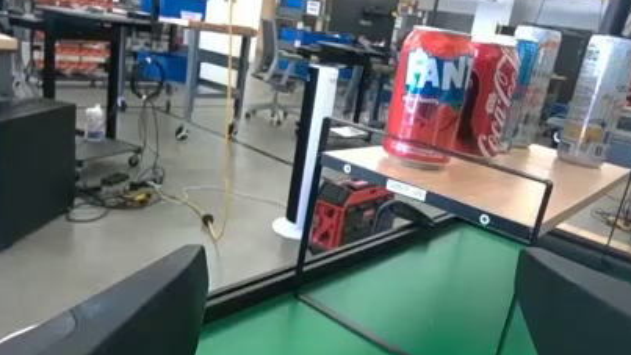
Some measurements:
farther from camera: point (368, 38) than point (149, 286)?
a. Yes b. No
a
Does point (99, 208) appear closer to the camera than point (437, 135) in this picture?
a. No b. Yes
a
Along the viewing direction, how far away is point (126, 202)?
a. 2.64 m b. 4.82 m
a
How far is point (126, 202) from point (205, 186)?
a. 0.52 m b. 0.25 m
a
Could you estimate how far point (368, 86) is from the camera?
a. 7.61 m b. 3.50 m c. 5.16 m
b
